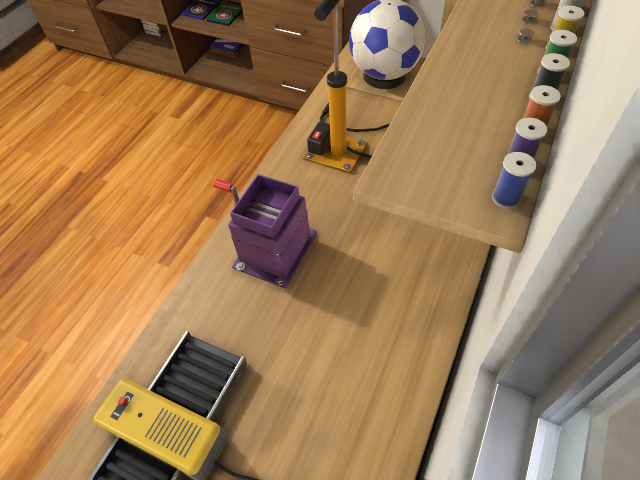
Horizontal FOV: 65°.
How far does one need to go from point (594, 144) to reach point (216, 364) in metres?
0.837

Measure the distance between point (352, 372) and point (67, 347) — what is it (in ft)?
4.790

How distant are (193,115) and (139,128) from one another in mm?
298

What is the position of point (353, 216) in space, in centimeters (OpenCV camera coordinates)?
(8.2, -5.8, 122.6)

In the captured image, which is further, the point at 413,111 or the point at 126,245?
the point at 126,245

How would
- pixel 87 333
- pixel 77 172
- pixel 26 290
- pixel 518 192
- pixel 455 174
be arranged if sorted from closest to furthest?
pixel 518 192 < pixel 455 174 < pixel 87 333 < pixel 26 290 < pixel 77 172

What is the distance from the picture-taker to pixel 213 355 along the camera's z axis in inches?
39.20

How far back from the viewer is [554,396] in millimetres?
456

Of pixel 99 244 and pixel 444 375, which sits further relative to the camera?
pixel 99 244

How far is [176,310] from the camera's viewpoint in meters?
1.099

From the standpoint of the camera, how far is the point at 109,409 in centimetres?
89.2

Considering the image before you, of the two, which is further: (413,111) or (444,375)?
(444,375)

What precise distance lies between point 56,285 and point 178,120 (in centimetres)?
109.5

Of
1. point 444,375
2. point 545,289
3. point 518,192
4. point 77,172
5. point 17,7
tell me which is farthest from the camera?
point 17,7

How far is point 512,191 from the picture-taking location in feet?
1.775

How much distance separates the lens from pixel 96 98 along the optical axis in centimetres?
288.7

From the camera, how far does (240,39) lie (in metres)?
2.477

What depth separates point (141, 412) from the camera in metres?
0.886

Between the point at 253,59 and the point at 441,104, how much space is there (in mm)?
2019

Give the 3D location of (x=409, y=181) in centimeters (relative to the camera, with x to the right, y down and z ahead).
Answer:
(10.6, -6.9, 59.3)

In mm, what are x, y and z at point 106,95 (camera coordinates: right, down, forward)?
(-1240, -839, 2898)

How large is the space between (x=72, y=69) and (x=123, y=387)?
2.774 m

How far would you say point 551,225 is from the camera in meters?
0.392
